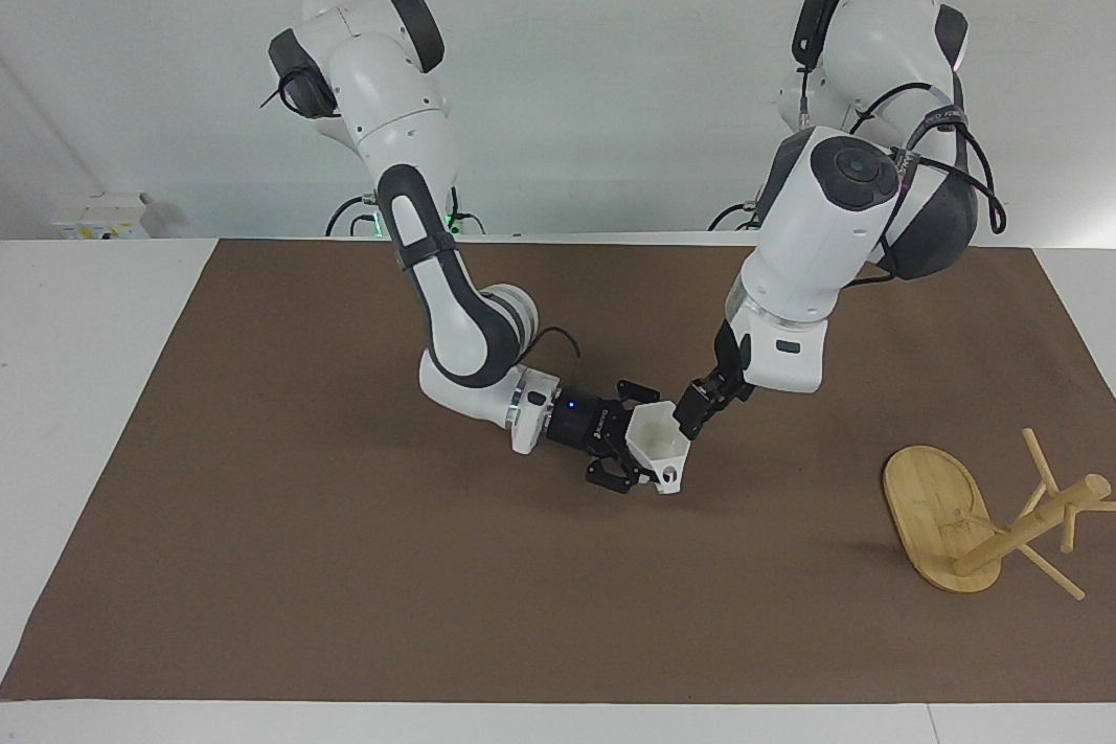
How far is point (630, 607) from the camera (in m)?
0.849
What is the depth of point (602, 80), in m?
1.626
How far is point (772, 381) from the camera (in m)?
0.542
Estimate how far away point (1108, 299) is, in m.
1.196
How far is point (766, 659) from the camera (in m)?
0.812
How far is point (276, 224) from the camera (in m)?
1.958
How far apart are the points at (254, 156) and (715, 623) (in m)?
1.712
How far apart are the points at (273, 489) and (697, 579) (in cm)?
62.0
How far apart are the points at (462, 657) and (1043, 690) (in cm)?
72.5
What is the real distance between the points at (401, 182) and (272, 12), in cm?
109.4
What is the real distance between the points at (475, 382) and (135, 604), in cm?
56.3
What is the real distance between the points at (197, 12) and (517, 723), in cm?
163.5
